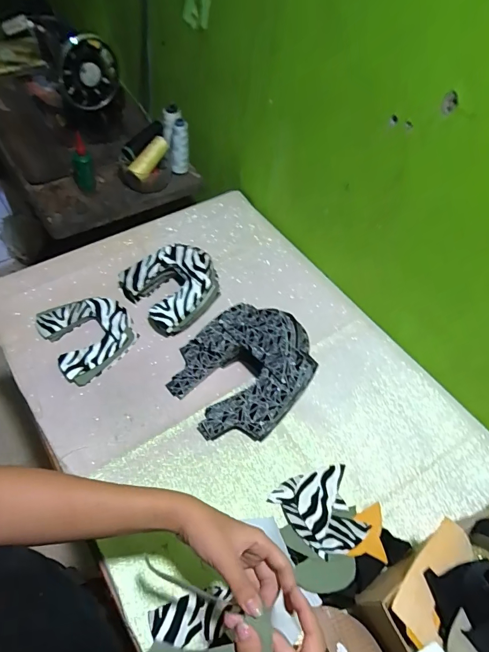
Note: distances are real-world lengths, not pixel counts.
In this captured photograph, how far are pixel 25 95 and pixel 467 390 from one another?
4.057 feet

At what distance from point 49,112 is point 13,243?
2.688 feet

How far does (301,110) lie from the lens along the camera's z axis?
816mm

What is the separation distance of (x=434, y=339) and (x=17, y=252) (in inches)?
63.20

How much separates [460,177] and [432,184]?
35 mm

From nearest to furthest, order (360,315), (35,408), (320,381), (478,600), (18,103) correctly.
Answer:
(478,600) < (35,408) < (320,381) < (360,315) < (18,103)

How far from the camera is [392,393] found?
68.2 centimetres

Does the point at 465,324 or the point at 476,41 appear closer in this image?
the point at 476,41

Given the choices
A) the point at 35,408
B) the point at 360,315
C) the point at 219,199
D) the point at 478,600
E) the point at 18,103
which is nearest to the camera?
the point at 478,600

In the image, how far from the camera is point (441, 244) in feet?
2.163

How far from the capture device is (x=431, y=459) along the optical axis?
2.044 feet

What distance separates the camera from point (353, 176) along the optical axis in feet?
2.300

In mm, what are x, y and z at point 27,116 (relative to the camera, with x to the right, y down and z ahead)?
(-562, -534, 1007)

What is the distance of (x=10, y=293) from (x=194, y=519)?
55.9 cm

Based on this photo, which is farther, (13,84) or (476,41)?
(13,84)

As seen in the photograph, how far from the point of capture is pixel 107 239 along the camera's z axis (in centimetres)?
81.4

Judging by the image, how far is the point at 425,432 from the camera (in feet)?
2.122

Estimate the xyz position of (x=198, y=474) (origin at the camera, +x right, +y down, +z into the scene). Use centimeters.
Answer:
(-6.9, 21.9, 55.3)

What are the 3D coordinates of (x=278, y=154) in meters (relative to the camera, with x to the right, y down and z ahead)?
(0.060, -0.350, 0.886)

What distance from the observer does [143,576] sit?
1.503 feet

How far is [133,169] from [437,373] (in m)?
0.731

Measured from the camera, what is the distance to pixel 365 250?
2.477ft

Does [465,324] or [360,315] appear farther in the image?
[360,315]
